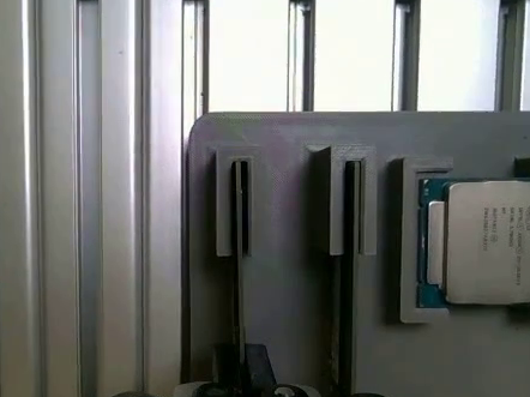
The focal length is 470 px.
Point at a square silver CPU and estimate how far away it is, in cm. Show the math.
Position in the image: (500, 221)
Opposite edges: (500, 181), (500, 304)
Size in pixels = 304 - 181 = 123 px
Actual size ≈ 4.2 cm
Distance = focal length * actual size / size in pixels = 470 * 4.2 / 123 = 16.0 cm
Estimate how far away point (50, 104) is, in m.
0.178
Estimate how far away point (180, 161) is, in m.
0.178
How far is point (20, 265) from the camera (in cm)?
18.0
